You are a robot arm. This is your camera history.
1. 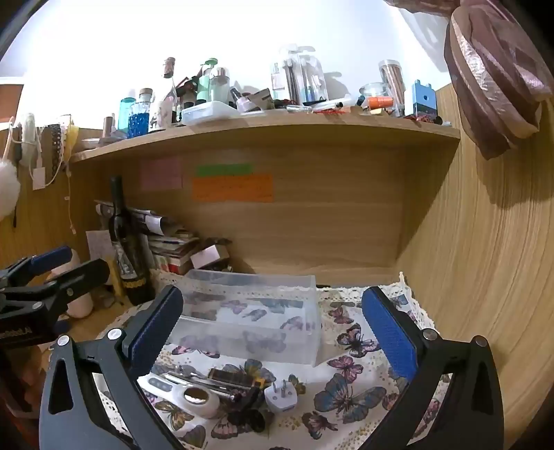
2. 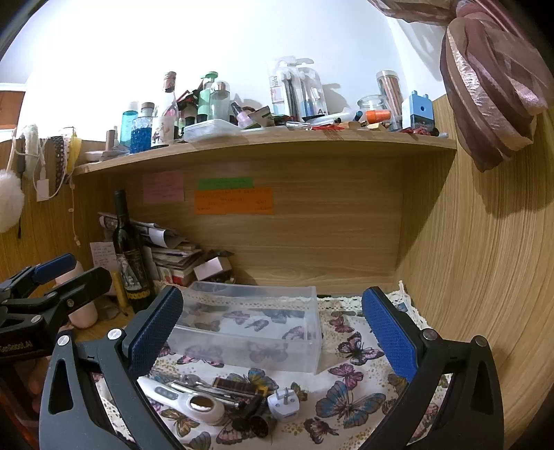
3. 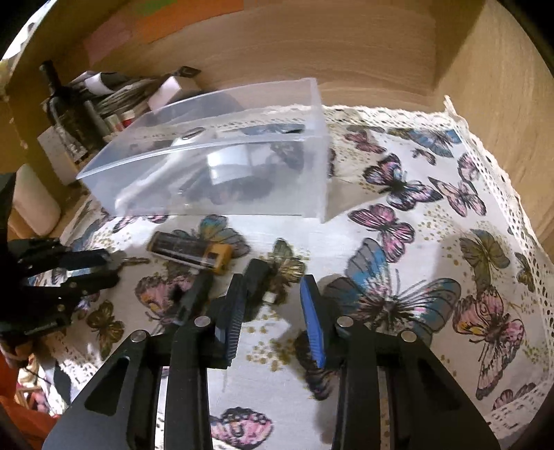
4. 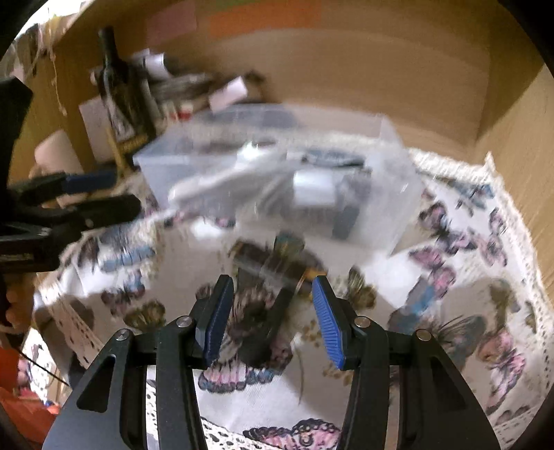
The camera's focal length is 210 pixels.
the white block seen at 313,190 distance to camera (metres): 0.149
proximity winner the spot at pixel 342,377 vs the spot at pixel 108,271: spot at pixel 342,377
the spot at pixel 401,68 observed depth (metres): 0.226
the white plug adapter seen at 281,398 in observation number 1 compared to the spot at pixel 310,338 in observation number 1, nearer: white plug adapter seen at 281,398 in observation number 1
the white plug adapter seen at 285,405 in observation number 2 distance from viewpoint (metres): 0.194
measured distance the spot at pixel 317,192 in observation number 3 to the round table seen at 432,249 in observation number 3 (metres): 0.100
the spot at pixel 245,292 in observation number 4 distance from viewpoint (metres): 0.158
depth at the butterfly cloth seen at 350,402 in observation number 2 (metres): 0.205
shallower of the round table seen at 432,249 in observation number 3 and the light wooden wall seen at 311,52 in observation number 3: round table
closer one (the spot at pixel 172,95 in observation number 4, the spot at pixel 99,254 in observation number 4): spot at pixel 99,254 in observation number 4
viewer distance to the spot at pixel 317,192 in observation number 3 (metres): 0.145
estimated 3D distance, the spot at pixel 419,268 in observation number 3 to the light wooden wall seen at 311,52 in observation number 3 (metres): 0.342
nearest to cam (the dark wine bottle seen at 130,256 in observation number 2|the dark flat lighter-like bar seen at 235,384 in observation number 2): dark flat lighter-like bar
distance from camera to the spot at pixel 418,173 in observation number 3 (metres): 0.180
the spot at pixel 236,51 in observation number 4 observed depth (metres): 0.290
